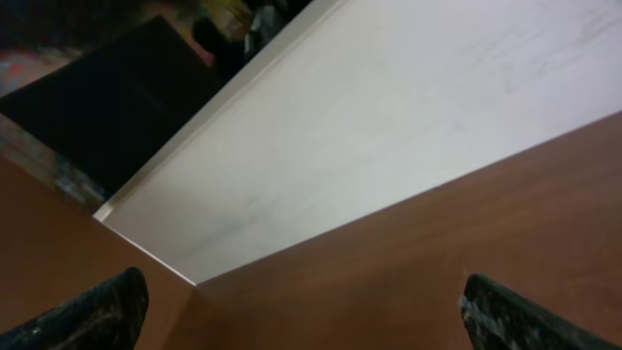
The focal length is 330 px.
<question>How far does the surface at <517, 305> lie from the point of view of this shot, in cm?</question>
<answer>The surface at <517, 305> sits about 7.3 cm away.</answer>
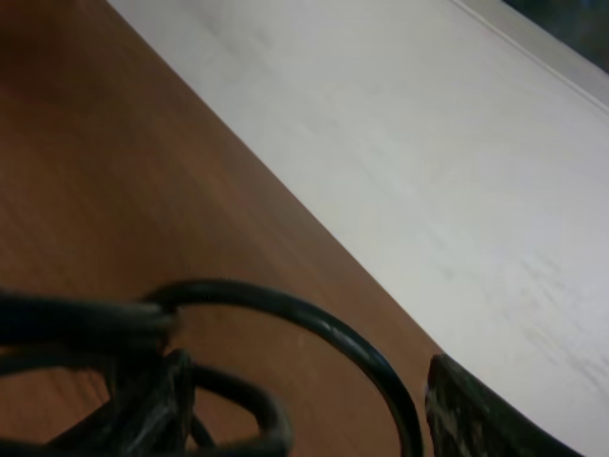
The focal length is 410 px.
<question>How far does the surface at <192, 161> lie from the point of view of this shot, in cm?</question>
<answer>The surface at <192, 161> sits about 63.6 cm away.</answer>
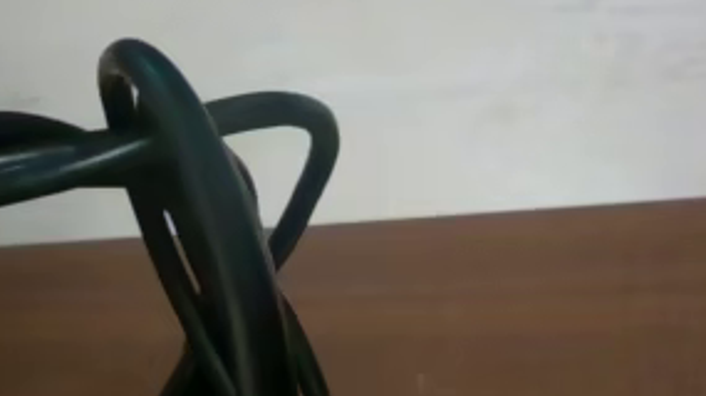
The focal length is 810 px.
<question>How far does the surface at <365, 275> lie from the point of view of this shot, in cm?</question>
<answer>The surface at <365, 275> sits about 69.8 cm away.</answer>
